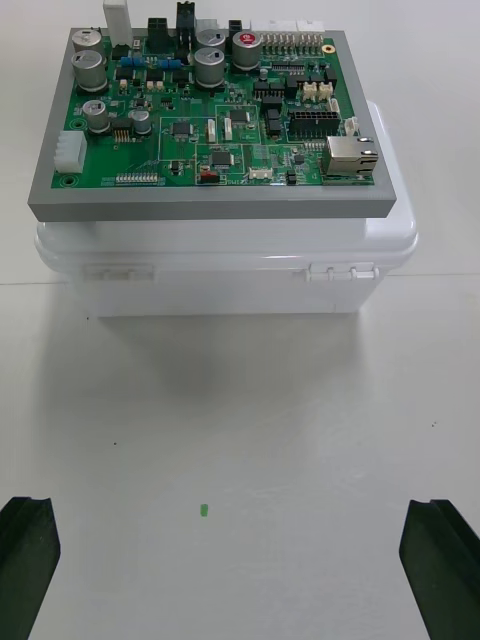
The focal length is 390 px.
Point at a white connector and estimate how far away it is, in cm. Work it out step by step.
Position in the image: (70, 152)
Opposite edges: (55, 152), (85, 152)
Span in pixels = 85 − 55 = 30 px
Real span ≈ 1.6 cm
Distance = focal length × real span ÷ span in pixels = 390 × 1.6 ÷ 30 = 20.8 cm
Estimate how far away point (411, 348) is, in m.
0.342
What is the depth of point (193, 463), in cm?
29.5
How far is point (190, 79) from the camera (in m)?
0.246
